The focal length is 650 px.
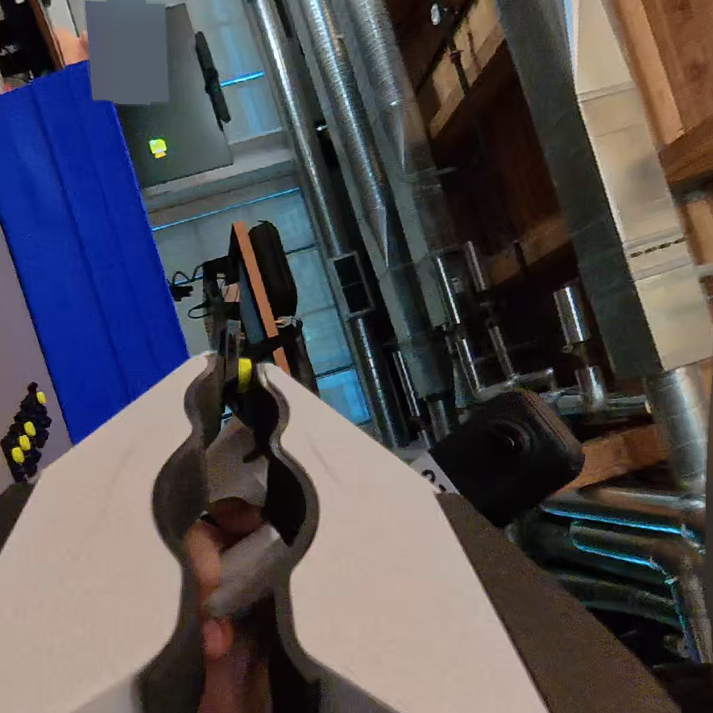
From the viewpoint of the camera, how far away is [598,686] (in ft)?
0.231

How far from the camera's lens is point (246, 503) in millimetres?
216

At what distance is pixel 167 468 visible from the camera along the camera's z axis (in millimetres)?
94

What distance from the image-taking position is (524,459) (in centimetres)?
27.4

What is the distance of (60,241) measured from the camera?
0.449 meters

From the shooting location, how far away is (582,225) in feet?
9.996

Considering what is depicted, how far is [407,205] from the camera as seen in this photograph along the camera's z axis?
17.271 ft

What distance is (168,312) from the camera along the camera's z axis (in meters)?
0.459

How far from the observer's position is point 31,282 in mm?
444

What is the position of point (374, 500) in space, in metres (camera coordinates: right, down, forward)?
(0.002, 0.022, 0.094)
